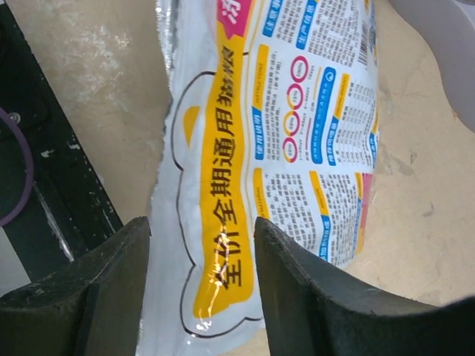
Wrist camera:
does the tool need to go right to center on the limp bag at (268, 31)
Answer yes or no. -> yes
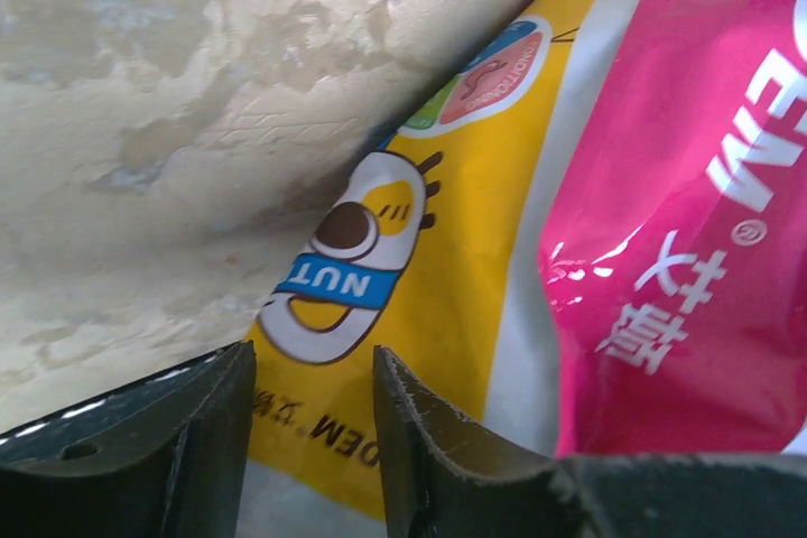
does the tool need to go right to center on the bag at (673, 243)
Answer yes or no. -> yes
